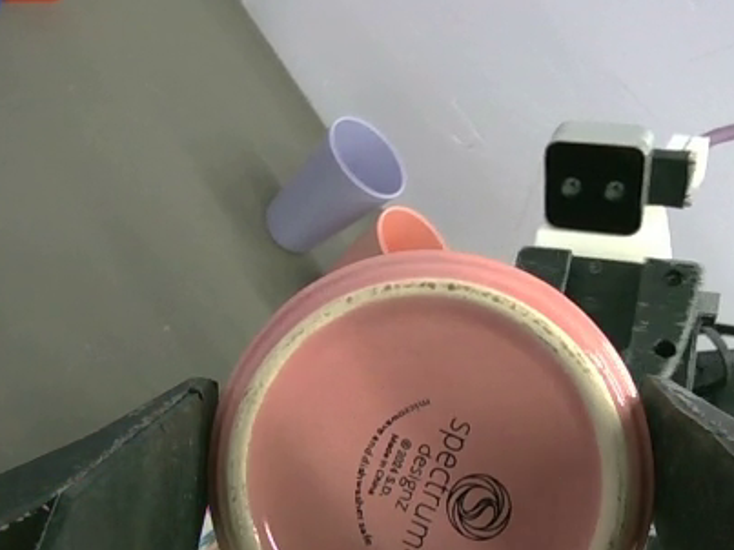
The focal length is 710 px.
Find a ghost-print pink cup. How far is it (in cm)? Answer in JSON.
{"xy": [432, 458], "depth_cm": 13.9}
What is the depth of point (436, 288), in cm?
13.1
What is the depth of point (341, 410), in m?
0.138
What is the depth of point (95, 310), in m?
0.533
